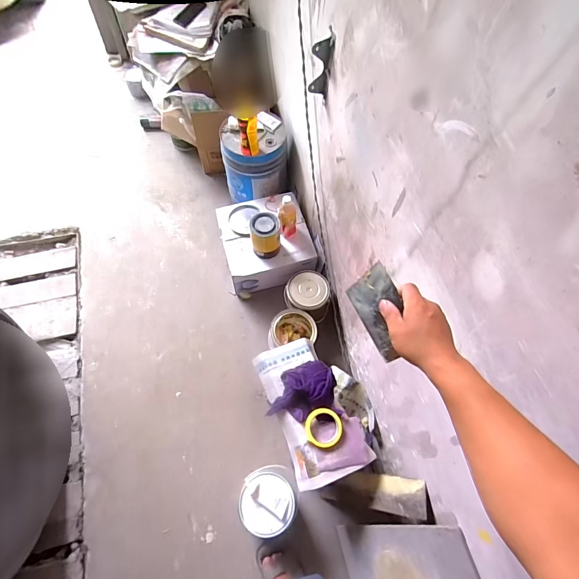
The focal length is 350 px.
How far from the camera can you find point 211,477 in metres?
1.101

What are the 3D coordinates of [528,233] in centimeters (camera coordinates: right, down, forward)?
(29.3, -6.8, 42.3)

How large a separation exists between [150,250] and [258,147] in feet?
2.063

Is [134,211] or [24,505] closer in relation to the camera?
[24,505]

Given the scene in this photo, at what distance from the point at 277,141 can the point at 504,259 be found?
107.7 centimetres

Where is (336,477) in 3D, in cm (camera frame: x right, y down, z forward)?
(12.2, 48.9, 90.1)

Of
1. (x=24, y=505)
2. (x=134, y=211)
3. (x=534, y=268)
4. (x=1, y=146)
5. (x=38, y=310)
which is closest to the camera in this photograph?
(x=534, y=268)

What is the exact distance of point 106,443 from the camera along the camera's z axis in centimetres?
110.1

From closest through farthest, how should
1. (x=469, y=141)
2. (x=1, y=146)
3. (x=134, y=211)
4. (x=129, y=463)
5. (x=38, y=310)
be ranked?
(x=469, y=141) < (x=129, y=463) < (x=38, y=310) < (x=134, y=211) < (x=1, y=146)

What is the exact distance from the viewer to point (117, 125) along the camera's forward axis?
1.832 meters

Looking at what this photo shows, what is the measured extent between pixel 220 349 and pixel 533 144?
1.121 metres

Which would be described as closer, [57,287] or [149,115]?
[57,287]

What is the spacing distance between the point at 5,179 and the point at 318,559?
2094 millimetres

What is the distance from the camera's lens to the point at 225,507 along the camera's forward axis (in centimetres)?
106.7

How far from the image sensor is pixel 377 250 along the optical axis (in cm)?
85.7

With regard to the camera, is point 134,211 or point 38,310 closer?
point 38,310

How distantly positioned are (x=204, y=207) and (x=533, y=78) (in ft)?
4.505

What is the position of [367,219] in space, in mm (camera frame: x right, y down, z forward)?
(196, -176, 872)

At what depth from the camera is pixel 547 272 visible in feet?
1.345

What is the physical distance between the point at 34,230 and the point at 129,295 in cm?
56.3

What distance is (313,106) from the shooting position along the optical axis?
1061mm

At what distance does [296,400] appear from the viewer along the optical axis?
95.7cm

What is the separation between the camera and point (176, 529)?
40.23 inches
